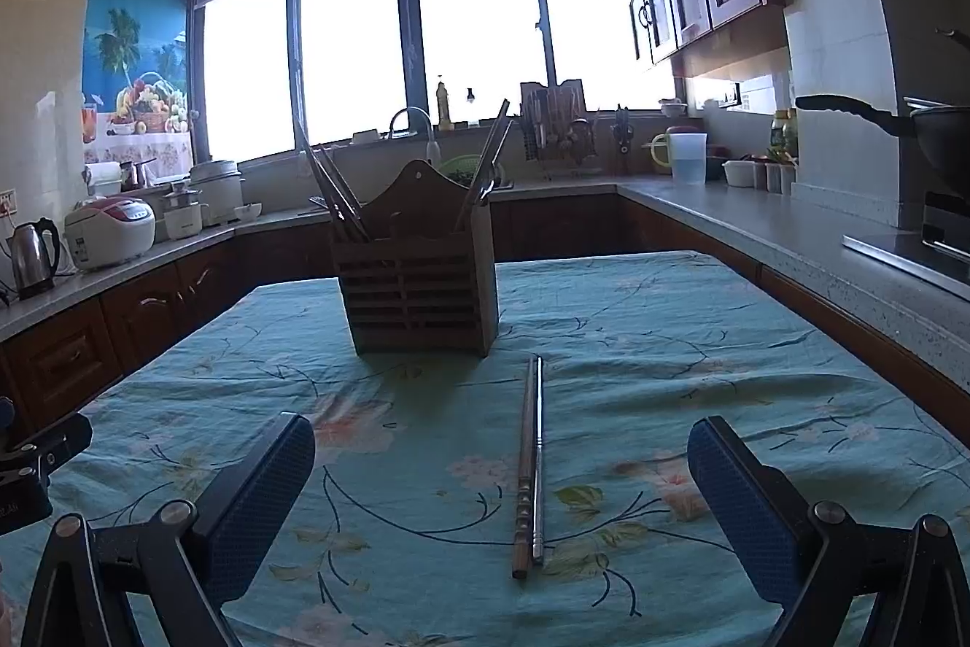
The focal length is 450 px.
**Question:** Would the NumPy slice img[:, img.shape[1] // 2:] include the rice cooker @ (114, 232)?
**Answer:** no

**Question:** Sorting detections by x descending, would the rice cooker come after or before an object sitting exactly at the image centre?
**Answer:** after

